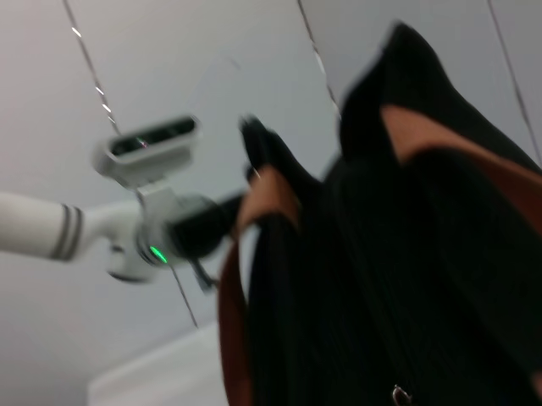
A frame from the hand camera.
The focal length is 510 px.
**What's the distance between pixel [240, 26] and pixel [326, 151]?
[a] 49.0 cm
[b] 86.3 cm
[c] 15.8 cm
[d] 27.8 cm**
d

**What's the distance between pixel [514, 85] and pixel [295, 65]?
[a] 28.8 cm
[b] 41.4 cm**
b

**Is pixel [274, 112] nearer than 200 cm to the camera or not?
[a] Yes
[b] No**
a

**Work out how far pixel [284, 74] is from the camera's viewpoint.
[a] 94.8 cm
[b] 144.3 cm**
a

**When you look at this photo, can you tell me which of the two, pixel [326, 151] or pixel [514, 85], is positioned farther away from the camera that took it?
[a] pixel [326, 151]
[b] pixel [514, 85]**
a

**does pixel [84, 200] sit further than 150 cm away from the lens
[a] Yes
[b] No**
b

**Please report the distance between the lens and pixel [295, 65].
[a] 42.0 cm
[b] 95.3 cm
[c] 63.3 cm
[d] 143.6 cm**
b

